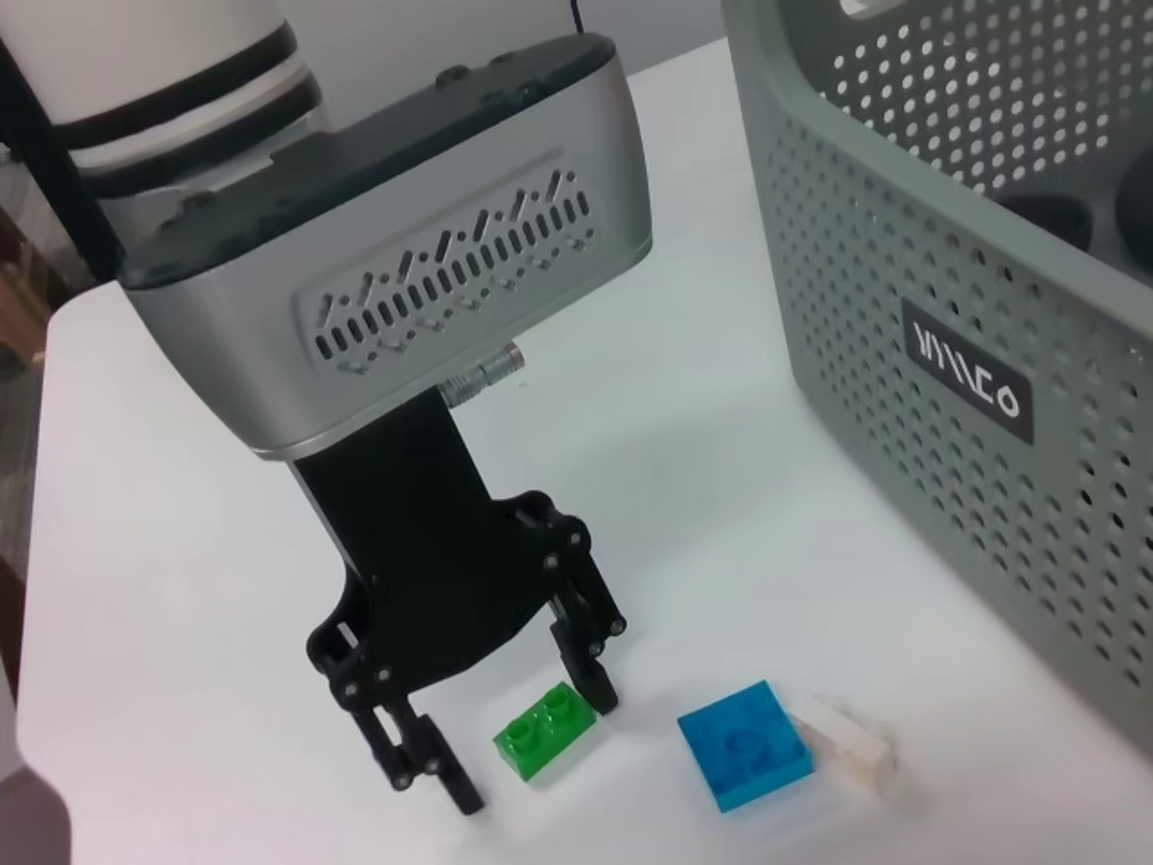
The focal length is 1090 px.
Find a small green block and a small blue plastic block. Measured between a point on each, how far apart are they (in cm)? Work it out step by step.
Small green block: at (530, 743), depth ~ 35.3 cm
Small blue plastic block: at (746, 746), depth ~ 33.4 cm
Offset in the image plane ~ 6.7 cm
Depth offset = 35.3 - 33.4 = 1.9 cm
Distance = sqrt(offset in the image plane**2 + depth offset**2) = sqrt(6.7**2 + 1.9**2) = 7.0 cm
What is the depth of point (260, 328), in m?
0.208
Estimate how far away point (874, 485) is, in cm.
41.3
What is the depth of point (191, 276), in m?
0.199
